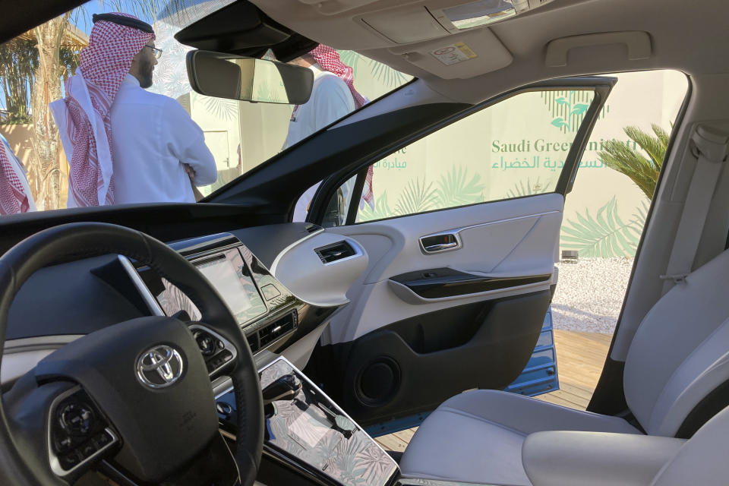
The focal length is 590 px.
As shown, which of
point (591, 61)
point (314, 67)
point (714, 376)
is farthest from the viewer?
point (314, 67)

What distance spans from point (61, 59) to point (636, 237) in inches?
196

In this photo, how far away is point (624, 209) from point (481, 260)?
3997 mm

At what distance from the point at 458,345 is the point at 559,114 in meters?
1.73

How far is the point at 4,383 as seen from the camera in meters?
0.77

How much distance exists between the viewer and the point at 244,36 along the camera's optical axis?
57.9 inches

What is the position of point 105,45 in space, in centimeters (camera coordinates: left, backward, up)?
(96, -219, 73)

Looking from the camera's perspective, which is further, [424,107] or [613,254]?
[613,254]

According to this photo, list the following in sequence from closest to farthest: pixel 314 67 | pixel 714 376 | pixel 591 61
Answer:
pixel 714 376 → pixel 591 61 → pixel 314 67

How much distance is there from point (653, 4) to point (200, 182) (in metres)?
1.72

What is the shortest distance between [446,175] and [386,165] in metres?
1.30

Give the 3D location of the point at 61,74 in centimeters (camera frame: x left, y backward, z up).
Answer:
(167, -325, 93)

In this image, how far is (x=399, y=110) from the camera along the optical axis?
6.35 feet

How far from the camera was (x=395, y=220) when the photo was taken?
7.16 ft

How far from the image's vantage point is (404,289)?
2.09 m

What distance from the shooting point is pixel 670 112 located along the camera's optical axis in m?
5.06

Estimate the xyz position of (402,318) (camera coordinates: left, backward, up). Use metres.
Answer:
(-0.14, -2.12, -0.27)

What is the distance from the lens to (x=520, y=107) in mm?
3715

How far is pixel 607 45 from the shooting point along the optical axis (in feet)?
5.28

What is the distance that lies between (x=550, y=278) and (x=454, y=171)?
5.55 feet

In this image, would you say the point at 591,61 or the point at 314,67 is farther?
the point at 314,67

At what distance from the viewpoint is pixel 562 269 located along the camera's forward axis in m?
5.71

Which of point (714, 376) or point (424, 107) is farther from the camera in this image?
point (424, 107)
